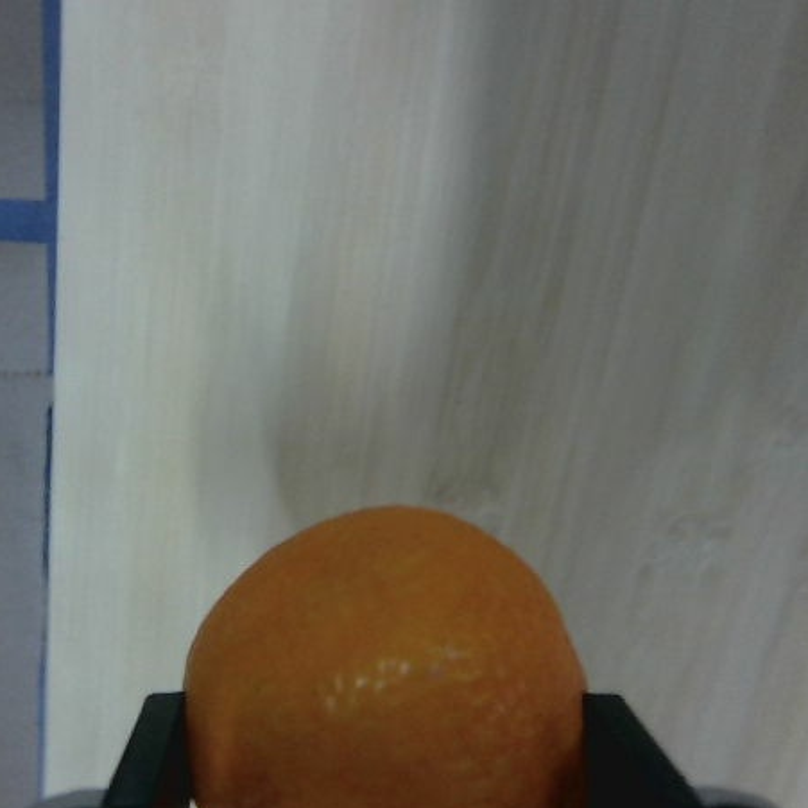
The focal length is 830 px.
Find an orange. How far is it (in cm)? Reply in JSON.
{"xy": [387, 679], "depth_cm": 12.9}
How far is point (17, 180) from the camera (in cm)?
19.0
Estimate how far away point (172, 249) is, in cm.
18.2
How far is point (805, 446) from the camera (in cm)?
19.3
